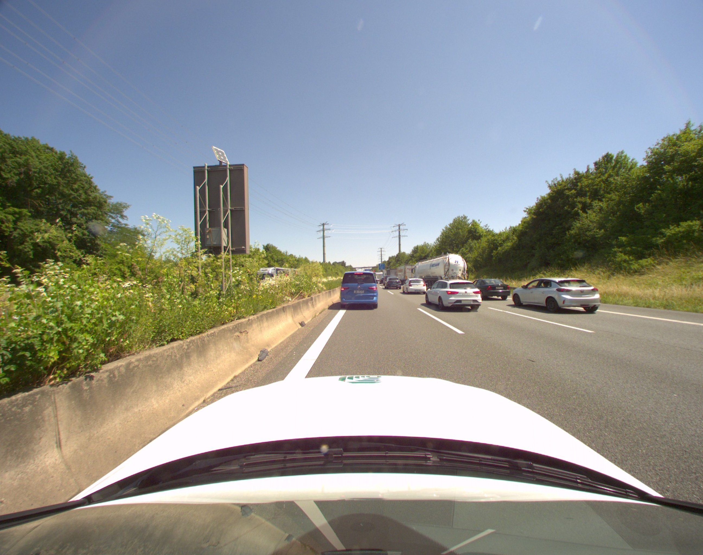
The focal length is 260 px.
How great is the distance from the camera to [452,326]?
315 inches

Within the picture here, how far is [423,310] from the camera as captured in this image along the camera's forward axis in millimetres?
11970

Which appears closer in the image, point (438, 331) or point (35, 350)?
point (35, 350)

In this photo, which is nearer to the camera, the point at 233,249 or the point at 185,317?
the point at 185,317

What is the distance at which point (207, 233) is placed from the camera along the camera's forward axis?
5.87 m

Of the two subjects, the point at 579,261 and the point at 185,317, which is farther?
the point at 579,261

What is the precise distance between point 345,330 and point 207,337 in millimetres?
4336

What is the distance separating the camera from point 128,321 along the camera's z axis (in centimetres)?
258

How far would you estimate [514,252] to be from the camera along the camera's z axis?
1371 inches

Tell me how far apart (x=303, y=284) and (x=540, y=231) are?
1245 inches

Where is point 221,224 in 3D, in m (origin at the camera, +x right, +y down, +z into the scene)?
(-3.15, -1.20, 6.17)

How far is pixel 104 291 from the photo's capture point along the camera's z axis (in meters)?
2.57

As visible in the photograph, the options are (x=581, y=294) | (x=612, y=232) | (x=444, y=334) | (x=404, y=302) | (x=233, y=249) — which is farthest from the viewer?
(x=612, y=232)

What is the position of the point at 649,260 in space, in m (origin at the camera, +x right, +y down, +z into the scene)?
(20.11, -1.08, 18.03)

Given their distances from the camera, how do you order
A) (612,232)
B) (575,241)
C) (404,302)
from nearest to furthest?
(404,302) → (612,232) → (575,241)

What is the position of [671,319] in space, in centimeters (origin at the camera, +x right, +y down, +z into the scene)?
(1030, 141, 860)

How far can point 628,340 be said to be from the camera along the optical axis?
5.98 m

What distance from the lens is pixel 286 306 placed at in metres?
7.45

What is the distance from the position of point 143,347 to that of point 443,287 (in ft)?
38.5

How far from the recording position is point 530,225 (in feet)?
104

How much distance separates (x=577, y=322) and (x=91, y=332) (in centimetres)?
1131

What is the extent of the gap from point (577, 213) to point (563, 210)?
51.5 inches

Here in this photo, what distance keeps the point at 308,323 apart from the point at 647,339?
869cm
